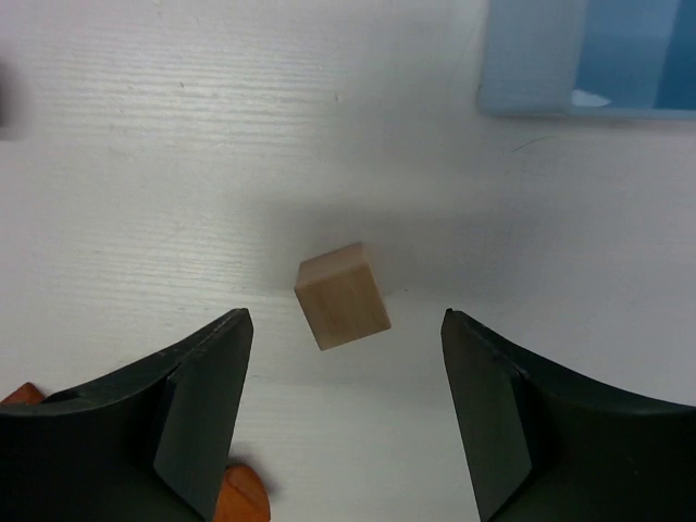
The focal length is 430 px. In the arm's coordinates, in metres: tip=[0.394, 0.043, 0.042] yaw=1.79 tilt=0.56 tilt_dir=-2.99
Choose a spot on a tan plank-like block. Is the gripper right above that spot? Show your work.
Tan plank-like block: at (337, 290)
Where the gripper would land: (343, 306)
Error right in the picture ~ -0.003 m
Error up in the picture ~ 0.006 m
Picture right, in the arm's axes = (cos(yaw), sin(yaw)) = (cos(1.79), sin(1.79)) = (-0.217, 0.976)
Picture up, in the arm's axes = (-sin(yaw), cos(yaw)) = (-0.976, -0.217)
Move = error right * picture right + error up * picture up = -0.003 * (-0.217, 0.976) + 0.006 * (-0.976, -0.217) = (-0.005, -0.004) m
New position = tip + move = (0.394, 0.043) + (-0.005, -0.004) = (0.389, 0.039) m
Distance to move = sqrt((-0.005)**2 + (-0.004)**2) = 0.006 m
Lined up (within 0.02 m)? 0.006 < 0.02, so yes
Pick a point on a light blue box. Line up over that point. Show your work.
Light blue box: at (617, 59)
Where the gripper would land: (343, 306)
Error right in the picture ~ 0.106 m
Error up in the picture ~ 0.087 m
Picture right, in the arm's axes = (cos(yaw), sin(yaw)) = (cos(1.79), sin(1.79)) = (-0.217, 0.976)
Picture up, in the arm's axes = (-sin(yaw), cos(yaw)) = (-0.976, -0.217)
Move = error right * picture right + error up * picture up = 0.106 * (-0.217, 0.976) + 0.087 * (-0.976, -0.217) = (-0.108, 0.085) m
New position = tip + move = (0.394, 0.043) + (-0.108, 0.085) = (0.286, 0.128) m
Distance to move = sqrt((-0.108)**2 + 0.085**2) = 0.137 m
Lined up already (within 0.02 m)? 0.137 >= 0.02, so no
